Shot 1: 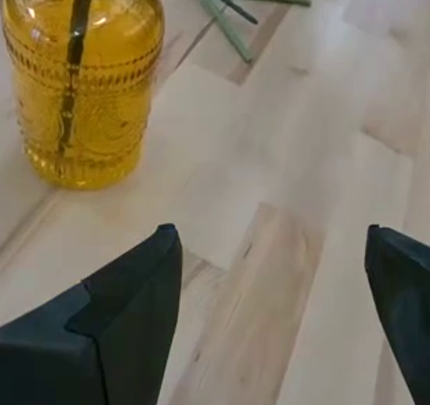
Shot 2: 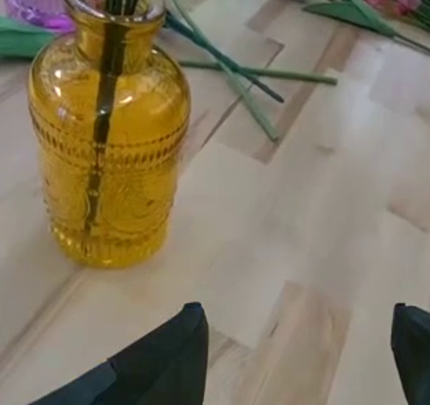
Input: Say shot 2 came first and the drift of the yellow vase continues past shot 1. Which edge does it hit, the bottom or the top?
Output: the top
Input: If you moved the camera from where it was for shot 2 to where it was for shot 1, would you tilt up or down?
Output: down
